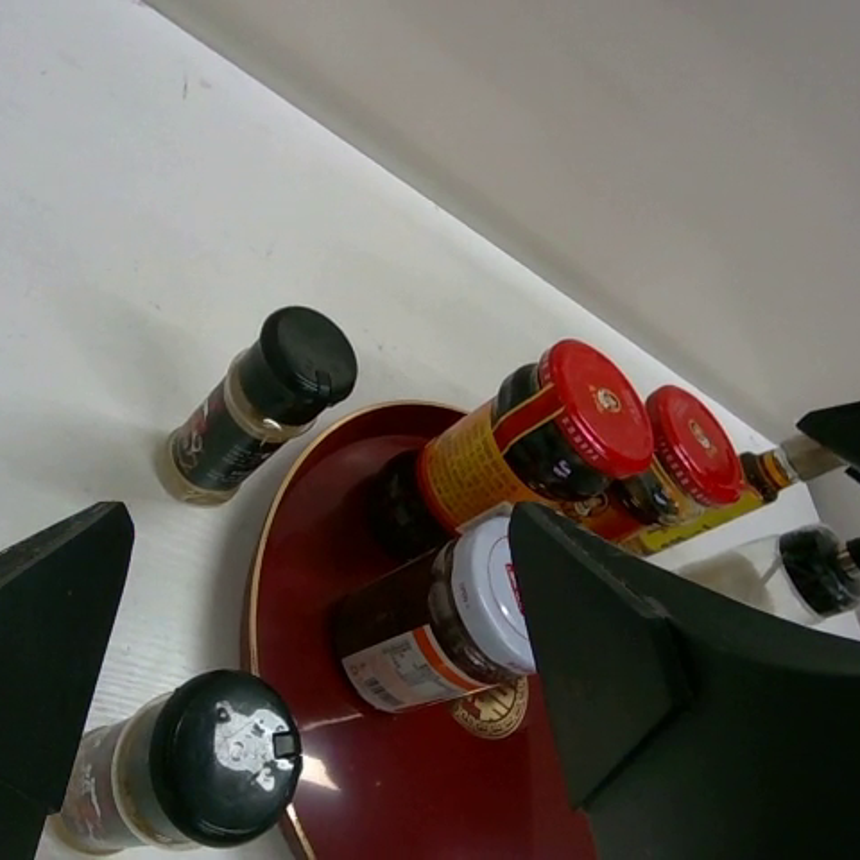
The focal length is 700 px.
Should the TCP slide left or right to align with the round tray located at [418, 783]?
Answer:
right
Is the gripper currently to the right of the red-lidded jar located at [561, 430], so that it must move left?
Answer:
no
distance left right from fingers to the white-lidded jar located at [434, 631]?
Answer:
right: 42 mm
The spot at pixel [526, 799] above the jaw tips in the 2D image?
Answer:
no
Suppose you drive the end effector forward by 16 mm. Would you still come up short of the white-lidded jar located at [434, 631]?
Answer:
yes
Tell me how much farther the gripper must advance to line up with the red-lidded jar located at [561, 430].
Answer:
100 mm
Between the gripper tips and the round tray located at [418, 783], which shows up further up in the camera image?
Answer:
the gripper tips
